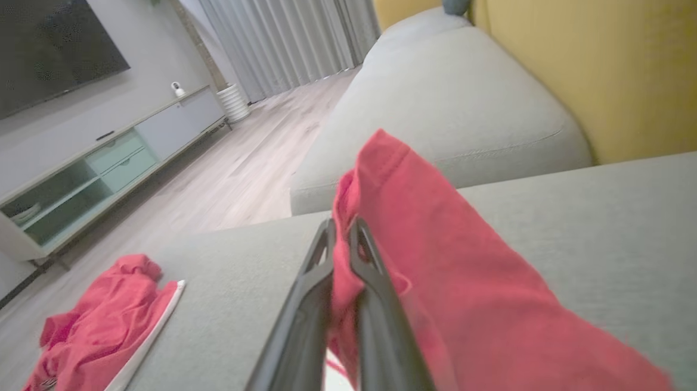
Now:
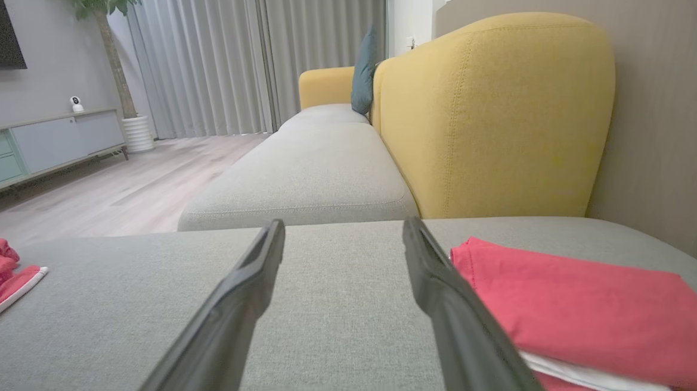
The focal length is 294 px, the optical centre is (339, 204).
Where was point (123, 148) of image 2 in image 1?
[225, 120]
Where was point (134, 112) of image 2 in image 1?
[225, 83]
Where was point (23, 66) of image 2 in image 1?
[127, 66]
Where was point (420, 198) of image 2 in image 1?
[590, 123]
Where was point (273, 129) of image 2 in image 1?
[355, 63]
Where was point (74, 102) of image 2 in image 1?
[175, 87]
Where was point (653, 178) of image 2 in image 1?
out of view
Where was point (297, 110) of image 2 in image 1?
[377, 34]
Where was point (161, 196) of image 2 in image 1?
[266, 161]
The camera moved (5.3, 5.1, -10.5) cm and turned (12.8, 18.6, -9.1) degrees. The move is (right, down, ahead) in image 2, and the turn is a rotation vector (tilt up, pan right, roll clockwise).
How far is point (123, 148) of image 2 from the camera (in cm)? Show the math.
In image 1: (225, 120)
Lens distortion: small
Corrected for the turn = (225, 120) rotated by (-12.8, -18.6, 9.1) degrees = (117, 151)
Shift in x = 117 − 123 = -6 px, too small to triangulate
Depth ≈ 285.6 cm
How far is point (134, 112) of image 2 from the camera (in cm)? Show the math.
In image 1: (225, 83)
Lens distortion: small
Corrected for the turn = (225, 83) rotated by (-12.8, -18.6, 9.1) degrees = (130, 114)
Shift in x = 130 − 134 = -4 px, too small to triangulate
Depth ≈ 319.3 cm
